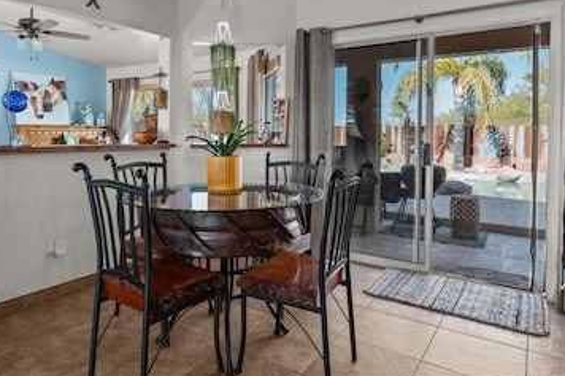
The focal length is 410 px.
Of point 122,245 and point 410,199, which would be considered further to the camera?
point 410,199

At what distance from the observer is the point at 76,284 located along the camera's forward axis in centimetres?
308

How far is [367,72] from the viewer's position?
3799mm

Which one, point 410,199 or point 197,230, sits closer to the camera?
point 197,230

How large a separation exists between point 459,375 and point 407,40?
8.37 feet

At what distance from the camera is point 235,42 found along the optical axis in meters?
3.76

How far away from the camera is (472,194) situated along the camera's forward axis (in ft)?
14.1

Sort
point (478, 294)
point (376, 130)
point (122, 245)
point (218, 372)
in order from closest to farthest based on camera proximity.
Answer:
point (122, 245) → point (218, 372) → point (478, 294) → point (376, 130)

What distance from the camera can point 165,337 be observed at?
2324mm

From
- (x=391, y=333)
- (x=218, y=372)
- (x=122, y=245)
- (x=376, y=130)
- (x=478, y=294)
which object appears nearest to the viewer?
(x=122, y=245)

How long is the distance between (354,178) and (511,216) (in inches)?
134

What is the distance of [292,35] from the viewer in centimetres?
390

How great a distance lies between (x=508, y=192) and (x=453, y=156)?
67 centimetres

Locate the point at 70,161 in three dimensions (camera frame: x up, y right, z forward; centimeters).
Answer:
(21, -157, 294)

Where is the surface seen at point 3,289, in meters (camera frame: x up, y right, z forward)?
(-0.64, -1.79, 2.63)

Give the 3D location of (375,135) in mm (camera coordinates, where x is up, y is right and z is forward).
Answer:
(505, 847, 3836)

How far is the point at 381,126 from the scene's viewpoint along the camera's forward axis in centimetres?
380

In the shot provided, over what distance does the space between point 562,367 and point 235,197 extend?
6.16 ft

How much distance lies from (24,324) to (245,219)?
5.63 feet

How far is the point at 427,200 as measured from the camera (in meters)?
3.54

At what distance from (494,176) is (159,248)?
3306 mm

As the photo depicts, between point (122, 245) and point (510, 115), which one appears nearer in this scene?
point (122, 245)

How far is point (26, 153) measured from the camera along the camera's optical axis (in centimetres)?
262
